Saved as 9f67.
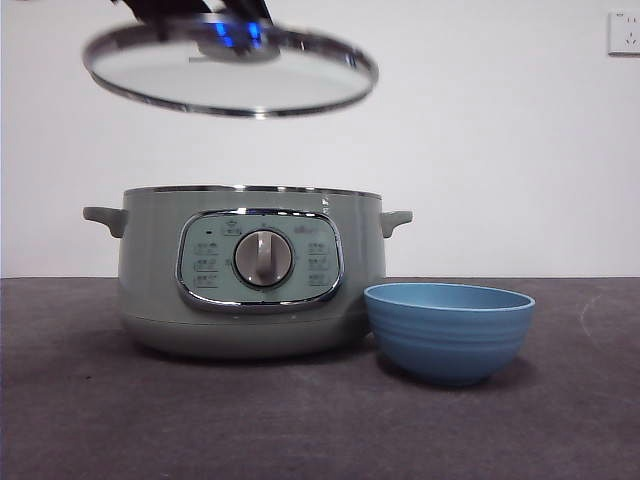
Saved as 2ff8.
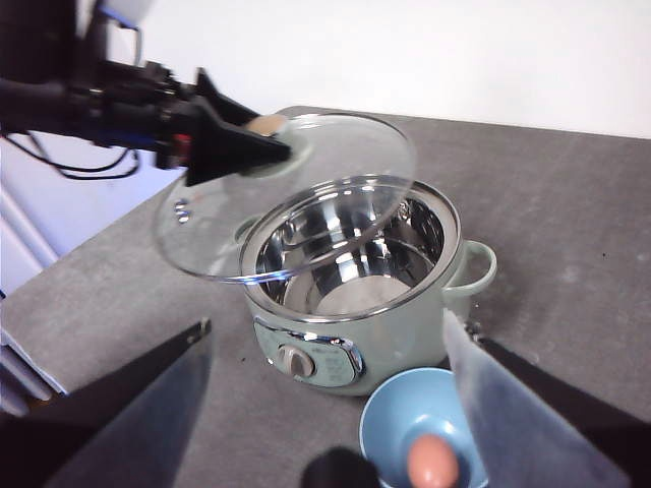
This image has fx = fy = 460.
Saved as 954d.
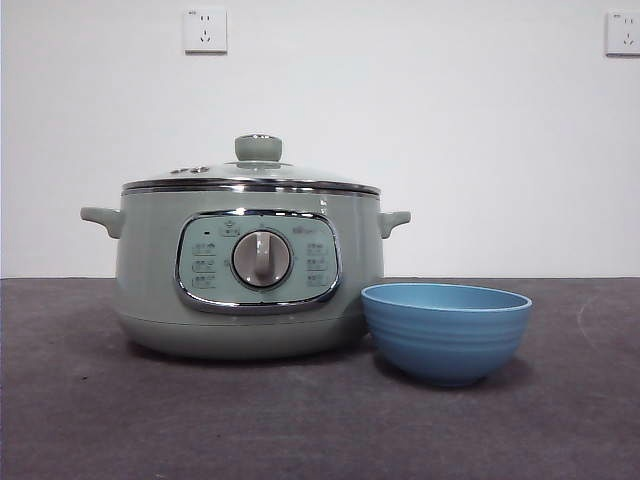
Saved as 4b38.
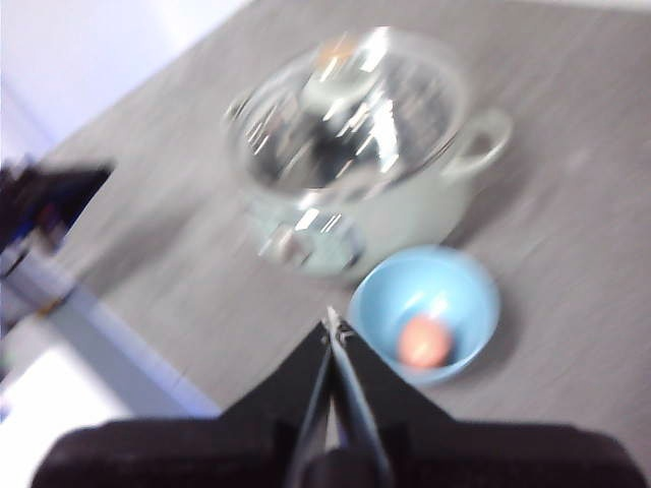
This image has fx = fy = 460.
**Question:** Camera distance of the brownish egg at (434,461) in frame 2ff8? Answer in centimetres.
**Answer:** 38.3 cm

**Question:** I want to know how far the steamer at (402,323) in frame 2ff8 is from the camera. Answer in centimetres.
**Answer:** 40.4 cm

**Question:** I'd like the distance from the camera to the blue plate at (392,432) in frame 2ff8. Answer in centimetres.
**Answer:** 42.7 cm

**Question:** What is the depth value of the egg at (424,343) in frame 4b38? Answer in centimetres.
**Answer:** 39.3 cm

